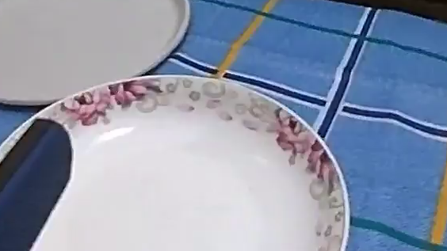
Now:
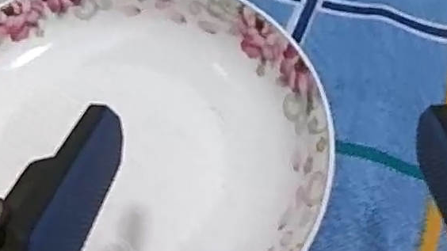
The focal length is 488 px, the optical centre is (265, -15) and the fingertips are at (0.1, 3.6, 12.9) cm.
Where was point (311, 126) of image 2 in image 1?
[331, 203]
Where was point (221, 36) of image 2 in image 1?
[261, 133]
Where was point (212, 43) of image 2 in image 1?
[253, 138]
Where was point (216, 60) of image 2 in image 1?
[256, 151]
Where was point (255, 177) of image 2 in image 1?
[286, 240]
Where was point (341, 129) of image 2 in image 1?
[354, 208]
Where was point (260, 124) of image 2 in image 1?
[290, 201]
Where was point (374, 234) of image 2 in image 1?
out of view
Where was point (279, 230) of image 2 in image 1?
out of view
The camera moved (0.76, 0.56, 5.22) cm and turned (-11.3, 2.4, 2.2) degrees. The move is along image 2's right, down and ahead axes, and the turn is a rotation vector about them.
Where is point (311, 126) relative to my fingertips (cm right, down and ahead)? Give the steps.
Match in image 1: (331, 203)
Lens distortion: too large to triangulate
Depth by eye ≈ 16.8 cm
Right of the camera ≈ 1.7 cm
Down from the camera ≈ 5.0 cm
Offset = (right, down, depth) - fingertips = (1.7, 5.0, 16.8) - (0.1, 3.6, 12.9) = (1.6, 1.4, 3.9) cm
Between the fingers? no
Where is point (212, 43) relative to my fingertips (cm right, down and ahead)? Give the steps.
Match in image 1: (253, 138)
Lens distortion: small
Without the rotation = (253, 138) rotated by (11.3, -2.4, -2.2) degrees = (237, 38)
Disparity in x = 237 - 212 = 25 px
Pixels from centre = 237 - 265 = -28 px
Depth = (focal length × move right - pixels from centre × move ahead) / disparity = (488 × 0.76 - (-28) × 5.22) / 25 = (370.88 - (-146.16)) / 25 = 517.04 / 25 = 20.7 cm
Right of the camera = (x - centre x) × depth / focal length = (212 - 265) × 20.7 / 488 = -2.2 cm
Down from the camera = (y - centre y) × depth / focal length = (43 - (-15)) × 20.7 / 488 = 2.5 cm
Offset = (right, down, depth) - fingertips = (-2.2, 2.5, 20.7) - (0.1, 3.6, 12.9) = (-2.3, -1.1, 7.8) cm
Between the fingers? no
